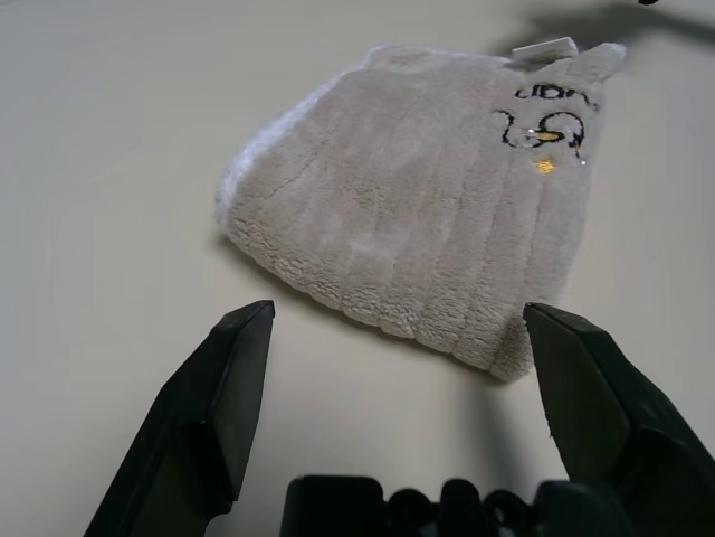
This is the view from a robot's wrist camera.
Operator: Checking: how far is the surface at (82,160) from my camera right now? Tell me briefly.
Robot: Looks like 22.4 cm.
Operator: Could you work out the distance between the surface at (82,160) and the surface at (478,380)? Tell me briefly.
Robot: It's about 21.8 cm.
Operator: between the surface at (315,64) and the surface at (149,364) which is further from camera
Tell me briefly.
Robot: My answer is the surface at (315,64).
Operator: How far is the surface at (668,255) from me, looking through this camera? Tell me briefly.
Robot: Around 20.0 cm.
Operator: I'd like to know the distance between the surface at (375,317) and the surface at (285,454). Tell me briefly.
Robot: approx 5.1 cm
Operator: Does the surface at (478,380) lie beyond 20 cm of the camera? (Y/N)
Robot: N.
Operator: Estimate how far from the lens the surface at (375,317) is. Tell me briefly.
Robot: I'd say 14.7 cm.
